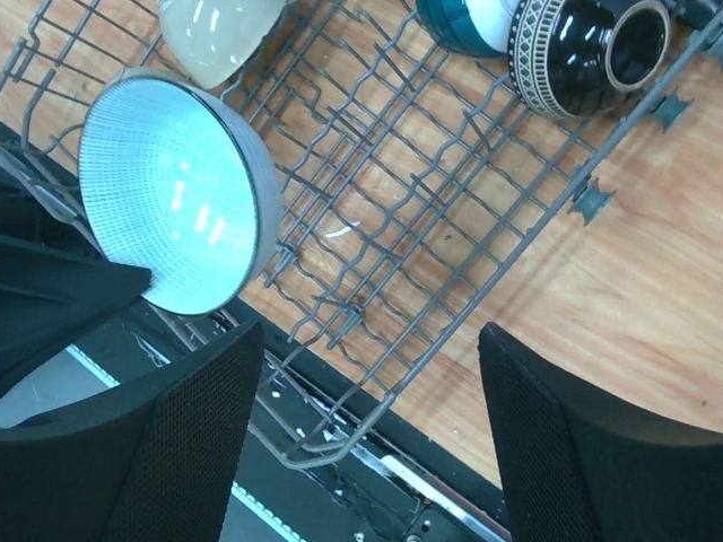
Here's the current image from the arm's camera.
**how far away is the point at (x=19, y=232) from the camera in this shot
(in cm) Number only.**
51.1

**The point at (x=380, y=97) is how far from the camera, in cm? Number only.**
43.3

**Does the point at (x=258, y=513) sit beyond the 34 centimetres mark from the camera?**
yes

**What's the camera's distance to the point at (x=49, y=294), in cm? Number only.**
23.6

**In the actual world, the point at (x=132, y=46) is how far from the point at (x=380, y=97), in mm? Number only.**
278

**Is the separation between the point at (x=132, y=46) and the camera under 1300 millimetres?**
yes

